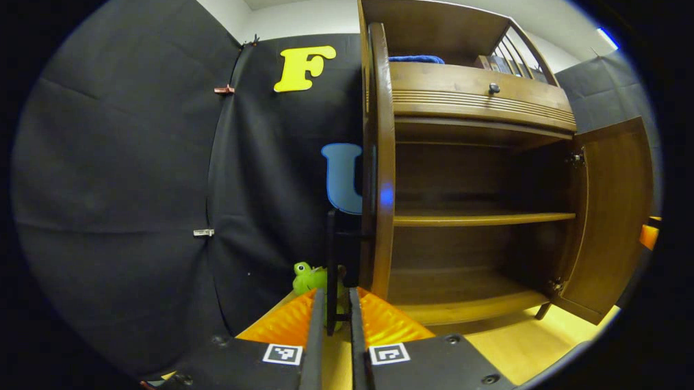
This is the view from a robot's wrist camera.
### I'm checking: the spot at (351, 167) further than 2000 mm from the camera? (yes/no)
No

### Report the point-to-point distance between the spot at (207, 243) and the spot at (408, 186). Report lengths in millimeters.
Roughly 851 mm

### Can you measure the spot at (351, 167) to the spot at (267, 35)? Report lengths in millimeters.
Roughly 1070 mm

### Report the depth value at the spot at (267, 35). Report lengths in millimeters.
Roughly 905 mm

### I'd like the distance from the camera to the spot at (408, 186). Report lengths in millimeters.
Roughly 737 mm

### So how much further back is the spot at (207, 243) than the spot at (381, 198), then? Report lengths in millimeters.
Roughly 652 mm

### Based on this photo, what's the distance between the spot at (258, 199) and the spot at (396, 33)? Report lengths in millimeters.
Roughly 990 mm

